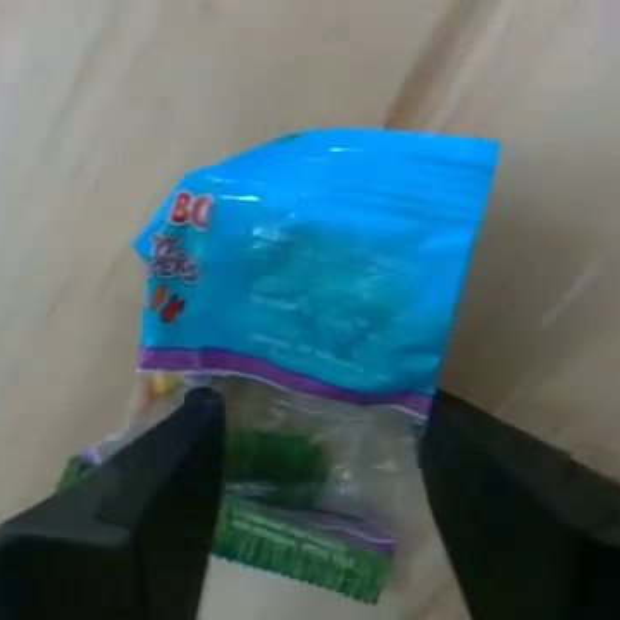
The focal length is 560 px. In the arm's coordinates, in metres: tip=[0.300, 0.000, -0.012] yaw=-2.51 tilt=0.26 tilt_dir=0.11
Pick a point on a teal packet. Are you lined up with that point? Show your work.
Teal packet: pixel (312, 328)
Going straight down, the gripper lands at: (323, 412)
Error right in the picture ≈ 0.002 m
Error up in the picture ≈ 0.022 m
Picture right, in the arm's axes = (cos(yaw), sin(yaw)) = (cos(-2.51), sin(-2.51)) = (-0.807, -0.590)
Picture up, in the arm's axes = (-sin(yaw), cos(yaw)) = (0.590, -0.807)
Move = error right × picture right + error up × picture up = 0.002 × (-0.807, -0.590) + 0.022 × (0.590, -0.807) = (0.011, -0.019) m
Goal = tip + move = (0.300, 0.000) + (0.011, -0.019) = (0.311, -0.019) m
Length of the move = √(0.011² + (-0.019)²) = 0.022 m
Lined up (within 0.02 m)? 0.022 ≥ 0.02, so no
